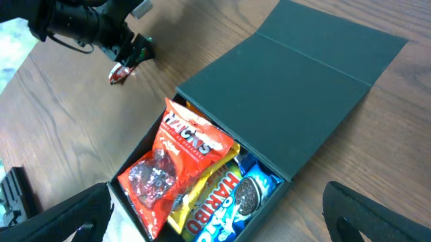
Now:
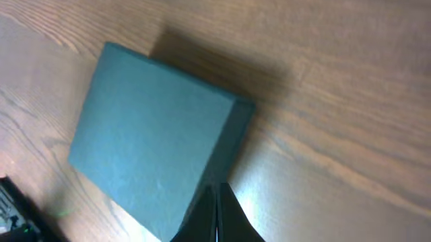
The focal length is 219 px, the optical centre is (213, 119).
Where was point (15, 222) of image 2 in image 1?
[17, 217]
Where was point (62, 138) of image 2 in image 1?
[93, 149]
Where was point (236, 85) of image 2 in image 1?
hidden
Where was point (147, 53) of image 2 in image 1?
hidden
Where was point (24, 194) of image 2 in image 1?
[33, 190]
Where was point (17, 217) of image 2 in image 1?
[20, 212]
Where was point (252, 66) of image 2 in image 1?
hidden
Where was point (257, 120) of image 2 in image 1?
[294, 197]
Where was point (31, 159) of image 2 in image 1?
[54, 159]
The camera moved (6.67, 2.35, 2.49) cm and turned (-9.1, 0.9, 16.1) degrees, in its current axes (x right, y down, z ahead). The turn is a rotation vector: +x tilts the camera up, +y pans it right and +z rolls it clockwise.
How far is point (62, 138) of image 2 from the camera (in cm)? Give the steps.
In image 1: (93, 149)
Lens distortion: small
With the camera's turn undone = (93, 149) rotated by (9.1, -0.9, -16.1) degrees = (99, 147)
Shift in x = 99 - 62 = 37 px
Pixels from centre = 99 - 213 = -114 px
Depth = (focal length * move right - pixels from centre * move ahead) / shift = (219 * 6.67 - (-114) * 2.49) / 37 = (1460.73 - (-283.86)) / 37 = 1744.59 / 37 = 47.2 cm
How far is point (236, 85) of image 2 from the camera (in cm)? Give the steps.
In image 1: hidden, so can't triangulate
Estimated depth ~ 29.5 cm
